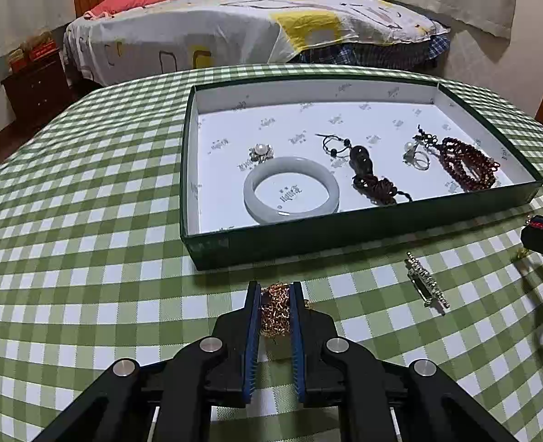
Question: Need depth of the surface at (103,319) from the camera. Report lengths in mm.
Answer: 141 mm

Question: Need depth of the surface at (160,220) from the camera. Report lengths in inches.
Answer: 7.6 in

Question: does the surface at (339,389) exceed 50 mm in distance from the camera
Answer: yep

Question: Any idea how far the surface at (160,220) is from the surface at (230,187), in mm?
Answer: 58 mm

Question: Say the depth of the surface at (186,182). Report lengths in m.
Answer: 0.178 m

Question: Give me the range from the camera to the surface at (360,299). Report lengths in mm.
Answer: 153 mm

